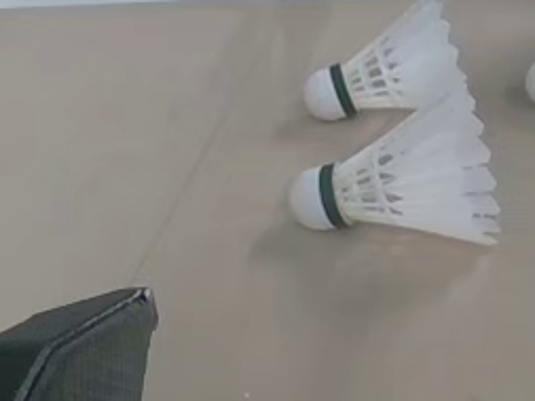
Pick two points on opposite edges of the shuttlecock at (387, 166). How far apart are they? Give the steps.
Physical span ≈ 6.4 cm
Opposite edges: (320, 166), (487, 166)
Span in pixels = 487 - 320 = 167 px
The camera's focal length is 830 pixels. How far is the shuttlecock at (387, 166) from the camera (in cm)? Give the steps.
Distance from the camera = focal length * physical span / span in pixels = 830 * 6.4 / 167 = 31.8 cm
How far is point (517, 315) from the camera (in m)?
0.29
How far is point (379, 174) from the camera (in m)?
0.31
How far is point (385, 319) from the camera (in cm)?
29.3
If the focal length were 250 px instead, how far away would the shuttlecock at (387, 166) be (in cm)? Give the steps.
Distance from the camera = focal length * physical span / span in pixels = 250 * 6.4 / 167 = 9.6 cm
